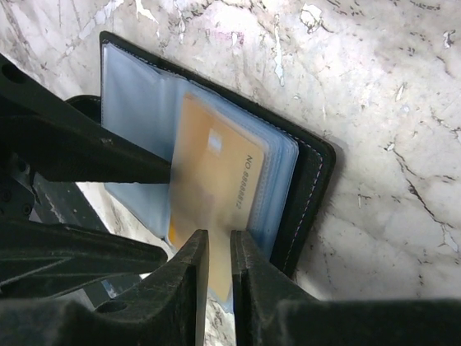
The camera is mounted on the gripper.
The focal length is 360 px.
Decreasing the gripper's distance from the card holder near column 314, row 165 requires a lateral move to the right.
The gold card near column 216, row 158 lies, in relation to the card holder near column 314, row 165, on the left side of it in the image.
